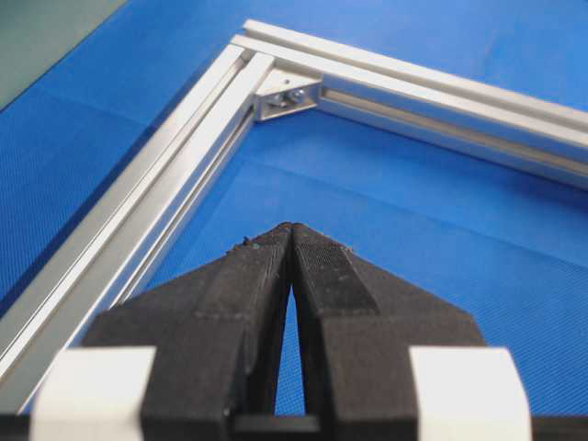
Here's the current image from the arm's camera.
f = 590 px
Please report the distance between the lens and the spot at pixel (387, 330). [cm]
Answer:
Approximately 7.2 cm.
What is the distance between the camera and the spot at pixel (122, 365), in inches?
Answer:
The camera is 2.6 in from the spot at pixel (122, 365).
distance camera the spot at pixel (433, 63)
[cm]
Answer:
39.2 cm, roughly.
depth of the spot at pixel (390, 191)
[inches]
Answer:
12.3 in, roughly.
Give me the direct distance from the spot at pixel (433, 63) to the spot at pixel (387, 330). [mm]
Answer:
That's roughly 351 mm.
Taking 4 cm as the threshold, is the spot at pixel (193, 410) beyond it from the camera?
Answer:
Yes.
